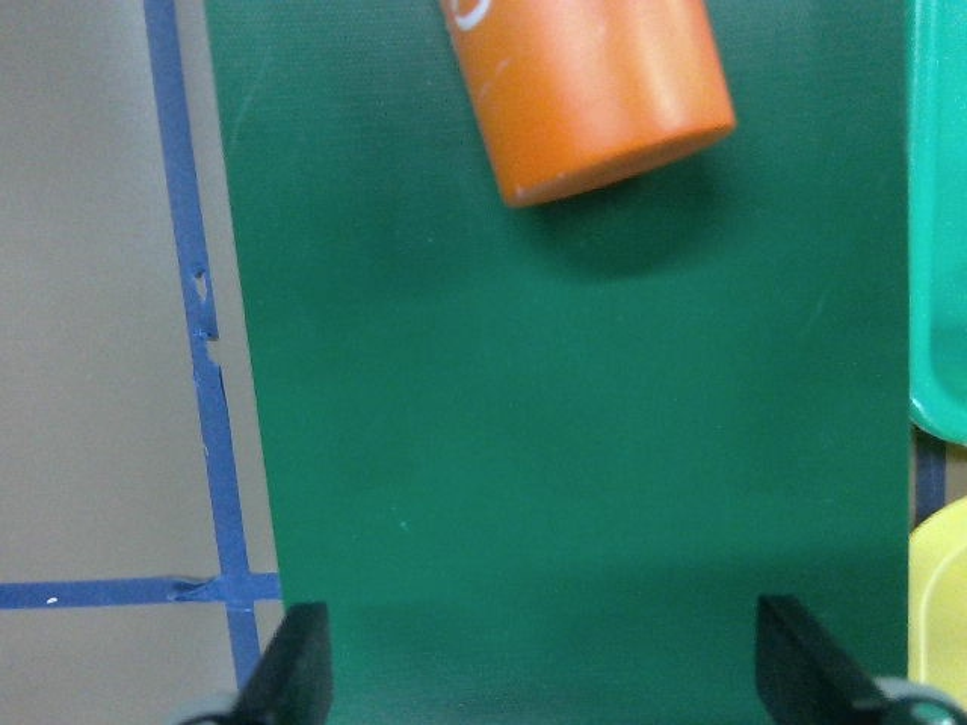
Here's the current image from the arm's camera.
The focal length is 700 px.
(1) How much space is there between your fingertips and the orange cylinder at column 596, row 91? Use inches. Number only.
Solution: 4.4
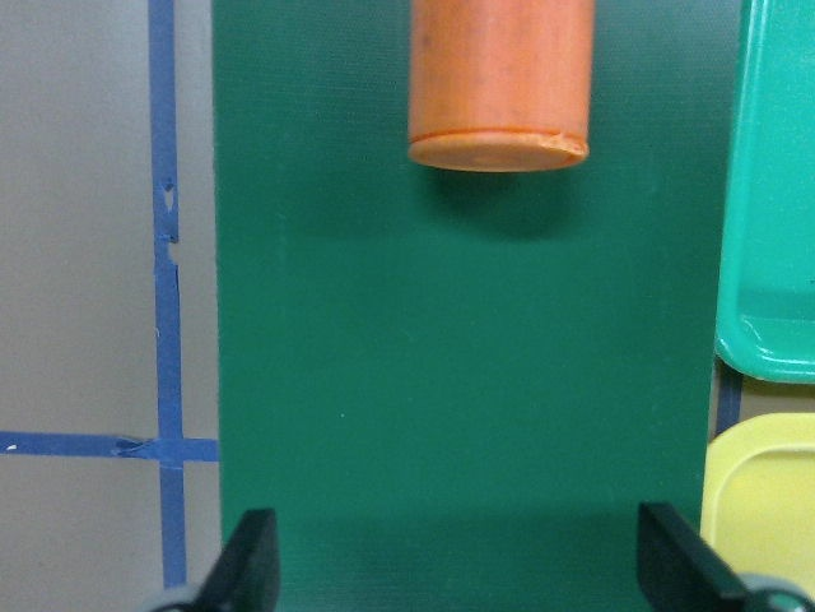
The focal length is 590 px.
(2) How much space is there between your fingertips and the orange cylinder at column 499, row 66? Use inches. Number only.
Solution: 4.5
